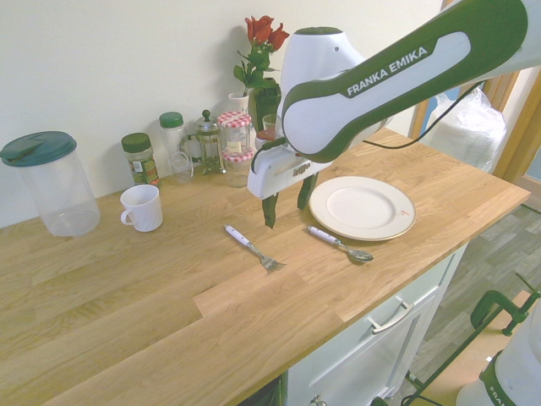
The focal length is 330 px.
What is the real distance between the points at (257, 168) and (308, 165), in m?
0.117
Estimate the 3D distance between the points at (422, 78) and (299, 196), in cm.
40.5
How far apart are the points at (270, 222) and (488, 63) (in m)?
0.433
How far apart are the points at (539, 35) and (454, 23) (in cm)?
6.4
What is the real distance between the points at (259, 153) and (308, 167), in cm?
12.3
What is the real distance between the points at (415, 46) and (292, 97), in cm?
14.1
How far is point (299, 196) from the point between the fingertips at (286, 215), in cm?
4.8
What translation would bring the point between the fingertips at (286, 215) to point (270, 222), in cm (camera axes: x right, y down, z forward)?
-3.1, 1.2, -4.1
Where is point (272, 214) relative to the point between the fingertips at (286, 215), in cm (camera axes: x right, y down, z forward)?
-2.8, -0.4, -6.0
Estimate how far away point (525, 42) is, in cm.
26.5
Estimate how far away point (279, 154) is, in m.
0.531
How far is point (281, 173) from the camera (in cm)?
55.4
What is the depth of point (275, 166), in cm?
53.0
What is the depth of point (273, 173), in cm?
54.3
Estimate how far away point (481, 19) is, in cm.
26.3
